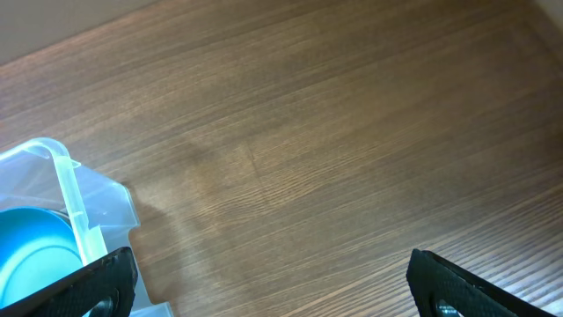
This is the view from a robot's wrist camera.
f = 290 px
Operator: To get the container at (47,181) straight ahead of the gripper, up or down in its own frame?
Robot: down
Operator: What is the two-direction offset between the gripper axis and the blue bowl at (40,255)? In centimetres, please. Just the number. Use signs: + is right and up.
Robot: -29, -18
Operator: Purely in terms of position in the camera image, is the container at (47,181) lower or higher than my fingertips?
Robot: higher
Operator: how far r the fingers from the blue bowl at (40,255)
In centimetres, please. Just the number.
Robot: 38
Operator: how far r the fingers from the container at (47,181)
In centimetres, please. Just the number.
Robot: 33
